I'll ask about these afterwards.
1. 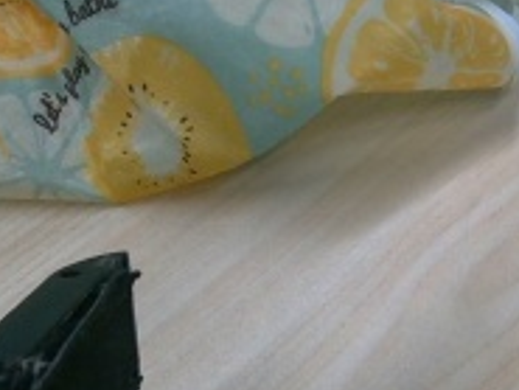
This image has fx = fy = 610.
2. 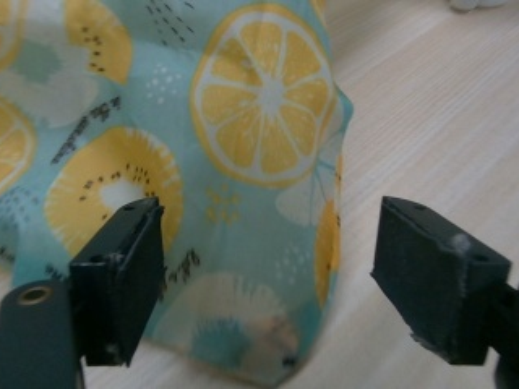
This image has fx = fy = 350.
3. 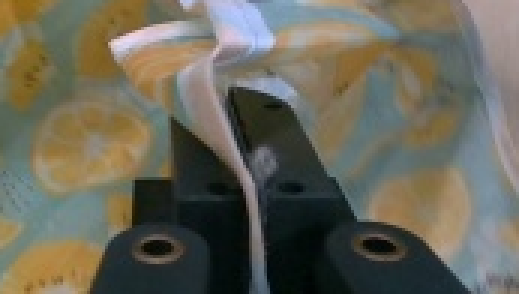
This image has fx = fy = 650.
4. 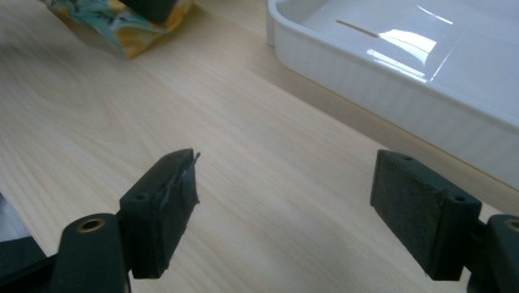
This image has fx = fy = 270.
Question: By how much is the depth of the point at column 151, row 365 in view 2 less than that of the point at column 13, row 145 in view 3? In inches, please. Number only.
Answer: 4.5

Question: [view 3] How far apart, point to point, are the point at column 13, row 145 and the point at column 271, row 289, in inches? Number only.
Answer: 7.1

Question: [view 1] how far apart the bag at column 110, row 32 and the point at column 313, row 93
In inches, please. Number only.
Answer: 1.8

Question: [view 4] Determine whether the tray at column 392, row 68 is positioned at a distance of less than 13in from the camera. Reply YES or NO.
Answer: YES

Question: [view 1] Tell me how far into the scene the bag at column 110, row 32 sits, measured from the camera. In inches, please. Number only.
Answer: 5.6

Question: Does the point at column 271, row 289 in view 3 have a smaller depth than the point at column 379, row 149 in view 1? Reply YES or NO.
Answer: YES

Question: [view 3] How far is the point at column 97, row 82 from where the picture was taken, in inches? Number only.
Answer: 9.7

